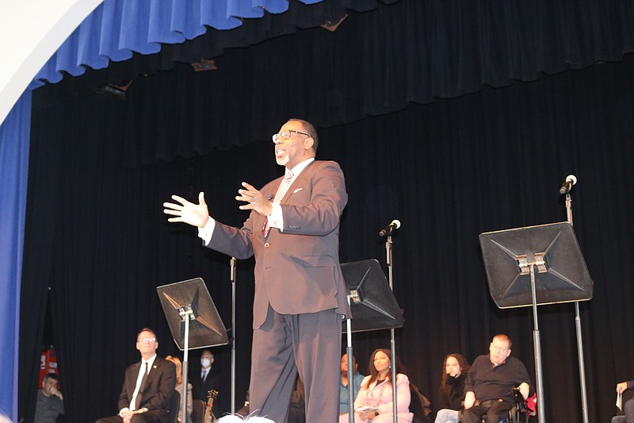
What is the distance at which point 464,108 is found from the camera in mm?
7418

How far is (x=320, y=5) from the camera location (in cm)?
486

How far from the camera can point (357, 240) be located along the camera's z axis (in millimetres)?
7867

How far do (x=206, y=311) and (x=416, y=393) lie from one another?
93.4 inches

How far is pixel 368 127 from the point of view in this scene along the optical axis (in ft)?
26.2

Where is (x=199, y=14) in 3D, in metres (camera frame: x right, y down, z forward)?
(-0.66, -1.10, 4.04)

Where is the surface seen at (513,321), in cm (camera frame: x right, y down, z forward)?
(185, 103, 680)

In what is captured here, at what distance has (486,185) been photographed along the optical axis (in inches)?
282

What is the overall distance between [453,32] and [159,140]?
10.0 ft

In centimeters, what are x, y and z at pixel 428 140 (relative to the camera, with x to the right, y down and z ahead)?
(117, -74, 760)

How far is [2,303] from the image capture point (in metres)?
5.02

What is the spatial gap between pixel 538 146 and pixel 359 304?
3.55 m

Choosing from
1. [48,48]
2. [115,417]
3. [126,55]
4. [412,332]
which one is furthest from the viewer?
[412,332]

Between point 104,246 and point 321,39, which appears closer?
point 321,39

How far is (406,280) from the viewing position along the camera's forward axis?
295 inches

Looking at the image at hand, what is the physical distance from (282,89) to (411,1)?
141 cm

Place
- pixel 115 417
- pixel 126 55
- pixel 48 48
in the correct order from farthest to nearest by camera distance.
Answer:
pixel 115 417, pixel 126 55, pixel 48 48

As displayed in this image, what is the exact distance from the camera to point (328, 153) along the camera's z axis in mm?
8133

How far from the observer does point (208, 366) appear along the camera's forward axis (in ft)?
27.2

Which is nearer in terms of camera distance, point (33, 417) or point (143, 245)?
point (33, 417)

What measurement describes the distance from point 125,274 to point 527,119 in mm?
4722

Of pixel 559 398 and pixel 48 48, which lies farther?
pixel 559 398

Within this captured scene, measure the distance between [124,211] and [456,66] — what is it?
4.41 m
